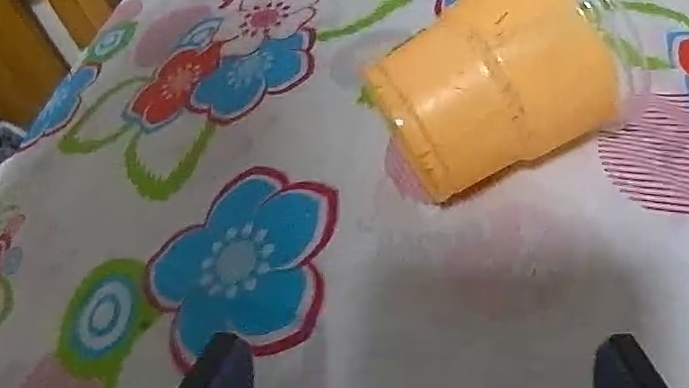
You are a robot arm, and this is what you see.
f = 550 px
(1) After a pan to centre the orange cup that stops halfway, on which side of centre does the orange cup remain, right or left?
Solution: Right.
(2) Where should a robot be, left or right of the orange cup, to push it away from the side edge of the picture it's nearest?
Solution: Right.
